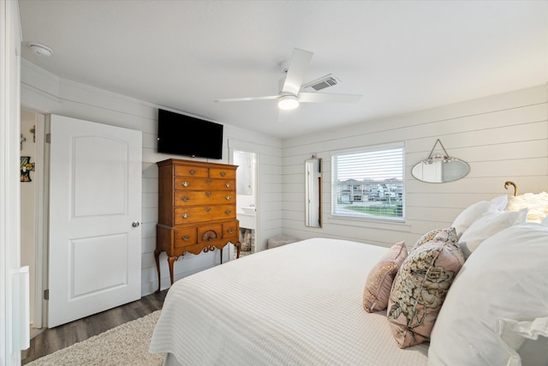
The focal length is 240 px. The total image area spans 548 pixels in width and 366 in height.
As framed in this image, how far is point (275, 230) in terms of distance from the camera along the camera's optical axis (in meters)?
4.84

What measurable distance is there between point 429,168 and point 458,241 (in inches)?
89.8

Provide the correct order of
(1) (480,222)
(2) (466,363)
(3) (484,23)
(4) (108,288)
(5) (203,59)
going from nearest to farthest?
(2) (466,363) → (1) (480,222) → (3) (484,23) → (5) (203,59) → (4) (108,288)

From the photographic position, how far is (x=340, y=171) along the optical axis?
4.25m

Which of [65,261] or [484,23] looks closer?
[484,23]

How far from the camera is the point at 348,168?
4129 mm

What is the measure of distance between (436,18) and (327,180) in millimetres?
2955

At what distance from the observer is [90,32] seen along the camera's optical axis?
1725 millimetres

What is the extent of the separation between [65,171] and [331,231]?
374 centimetres

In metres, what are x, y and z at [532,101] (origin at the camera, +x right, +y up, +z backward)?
(2.81, 0.88, -2.60)

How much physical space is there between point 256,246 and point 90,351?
2825mm

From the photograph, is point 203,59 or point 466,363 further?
point 203,59

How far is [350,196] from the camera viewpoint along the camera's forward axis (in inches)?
162

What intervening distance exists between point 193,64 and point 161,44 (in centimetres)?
33

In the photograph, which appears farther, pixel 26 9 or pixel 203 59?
pixel 203 59

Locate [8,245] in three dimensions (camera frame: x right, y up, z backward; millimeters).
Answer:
(-859, -203, -774)

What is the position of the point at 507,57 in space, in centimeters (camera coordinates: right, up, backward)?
(199, 107, -203)

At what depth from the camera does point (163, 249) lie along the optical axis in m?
2.97

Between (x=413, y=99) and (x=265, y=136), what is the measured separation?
8.40 ft

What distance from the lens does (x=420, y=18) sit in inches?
62.2

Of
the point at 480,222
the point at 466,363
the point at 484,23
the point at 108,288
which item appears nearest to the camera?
the point at 466,363

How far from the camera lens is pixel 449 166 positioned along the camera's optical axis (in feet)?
10.1

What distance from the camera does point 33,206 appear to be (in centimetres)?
233
